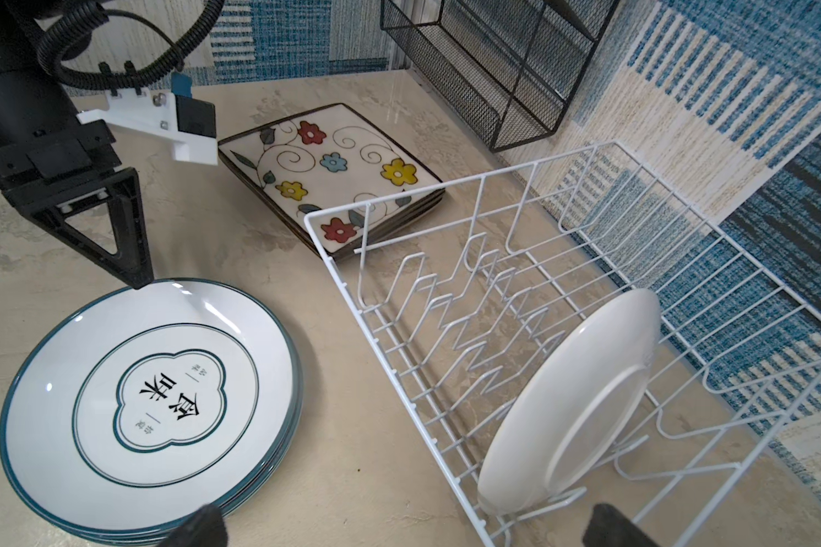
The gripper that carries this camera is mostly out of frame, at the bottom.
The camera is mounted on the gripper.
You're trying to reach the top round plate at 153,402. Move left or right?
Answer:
The top round plate at 153,402? left.
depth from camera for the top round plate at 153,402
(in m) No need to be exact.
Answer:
The camera is 0.32 metres from the top round plate at 153,402.
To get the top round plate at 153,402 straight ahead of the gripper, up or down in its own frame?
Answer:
In the gripper's own frame, the vertical direction toward the top round plate at 153,402 is down.
